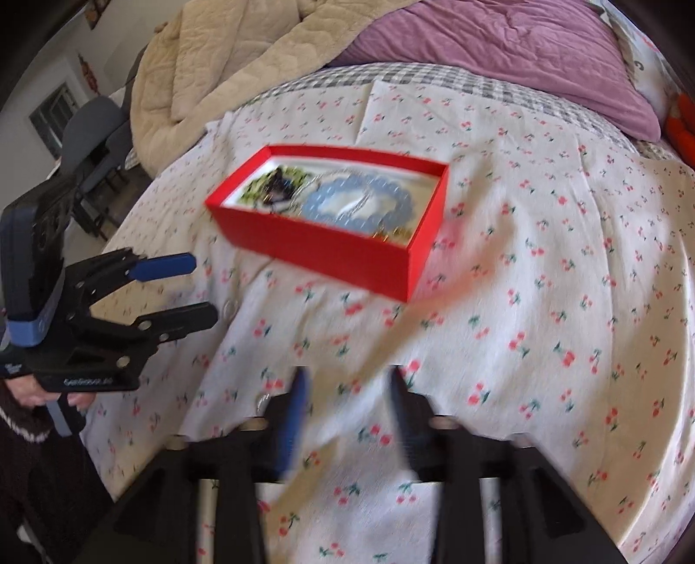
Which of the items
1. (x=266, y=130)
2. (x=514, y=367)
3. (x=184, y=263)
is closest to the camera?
(x=514, y=367)

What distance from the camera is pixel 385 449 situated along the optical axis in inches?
5.18

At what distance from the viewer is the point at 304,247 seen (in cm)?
17.4

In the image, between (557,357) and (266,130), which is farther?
(266,130)

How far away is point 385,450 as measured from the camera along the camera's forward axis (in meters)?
0.131

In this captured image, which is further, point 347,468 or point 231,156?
point 231,156

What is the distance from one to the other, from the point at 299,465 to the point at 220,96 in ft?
2.282

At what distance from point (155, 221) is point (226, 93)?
36.3 cm

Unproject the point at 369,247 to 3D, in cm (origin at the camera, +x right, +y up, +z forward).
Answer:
(1.2, 3.1, 14.3)

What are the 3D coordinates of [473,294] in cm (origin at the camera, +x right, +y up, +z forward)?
(7.9, 0.6, 15.6)

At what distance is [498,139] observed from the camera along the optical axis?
231mm

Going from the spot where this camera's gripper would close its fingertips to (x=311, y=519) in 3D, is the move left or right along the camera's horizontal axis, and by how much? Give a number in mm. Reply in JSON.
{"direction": "left", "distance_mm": 22}

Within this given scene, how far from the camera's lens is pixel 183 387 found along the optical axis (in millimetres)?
174

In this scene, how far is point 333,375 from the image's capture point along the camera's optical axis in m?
0.160

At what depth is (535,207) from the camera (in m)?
0.180

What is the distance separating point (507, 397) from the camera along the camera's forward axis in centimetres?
13.0

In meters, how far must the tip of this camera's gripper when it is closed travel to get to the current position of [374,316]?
0.055

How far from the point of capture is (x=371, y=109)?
0.283m

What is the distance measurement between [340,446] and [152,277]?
189 millimetres

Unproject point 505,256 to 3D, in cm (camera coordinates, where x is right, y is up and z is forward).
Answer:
(11.1, 3.4, 16.4)

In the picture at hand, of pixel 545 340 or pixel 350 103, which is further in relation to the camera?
pixel 350 103

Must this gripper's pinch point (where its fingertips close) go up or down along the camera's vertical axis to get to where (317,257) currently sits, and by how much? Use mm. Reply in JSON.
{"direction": "up", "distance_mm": 68}

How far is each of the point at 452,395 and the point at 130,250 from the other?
270 millimetres

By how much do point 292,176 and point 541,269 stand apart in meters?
0.216

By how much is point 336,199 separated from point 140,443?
261mm

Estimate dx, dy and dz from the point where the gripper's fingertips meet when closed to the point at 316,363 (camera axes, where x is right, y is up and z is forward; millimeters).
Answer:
(-22, -1, 37)

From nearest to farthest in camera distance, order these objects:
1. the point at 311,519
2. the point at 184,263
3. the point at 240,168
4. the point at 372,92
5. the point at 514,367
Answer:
the point at 311,519, the point at 514,367, the point at 184,263, the point at 240,168, the point at 372,92
